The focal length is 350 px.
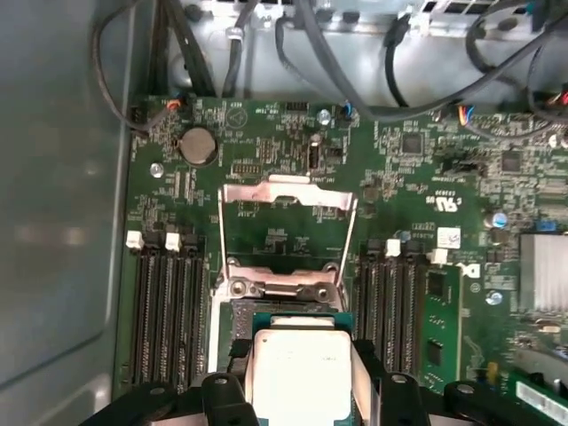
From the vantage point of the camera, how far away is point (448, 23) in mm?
221

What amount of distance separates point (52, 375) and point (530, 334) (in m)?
0.240

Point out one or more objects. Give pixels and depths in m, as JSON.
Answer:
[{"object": "cpu cover", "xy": [284, 188], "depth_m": 0.186}, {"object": "green motherboard", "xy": [417, 177], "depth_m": 0.201}]

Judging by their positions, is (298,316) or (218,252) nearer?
(298,316)

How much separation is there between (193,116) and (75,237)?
3.60 inches

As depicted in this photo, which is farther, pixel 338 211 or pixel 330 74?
pixel 338 211

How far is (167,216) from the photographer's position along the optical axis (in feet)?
0.655

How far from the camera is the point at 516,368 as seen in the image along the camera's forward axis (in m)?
0.172

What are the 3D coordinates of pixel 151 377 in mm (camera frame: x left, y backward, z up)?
(72, -192, -88)

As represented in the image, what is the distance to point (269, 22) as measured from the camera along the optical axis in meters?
0.219

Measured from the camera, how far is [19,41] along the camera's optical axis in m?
0.119

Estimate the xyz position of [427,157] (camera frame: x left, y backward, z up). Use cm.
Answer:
(-8.4, -20.2, 3.4)

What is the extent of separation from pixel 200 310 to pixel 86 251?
0.214 feet

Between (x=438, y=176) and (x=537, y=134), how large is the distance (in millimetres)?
60

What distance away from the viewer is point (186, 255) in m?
0.192

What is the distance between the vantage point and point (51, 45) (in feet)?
0.445

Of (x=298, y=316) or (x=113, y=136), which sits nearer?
(x=298, y=316)

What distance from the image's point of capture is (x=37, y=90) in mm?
129
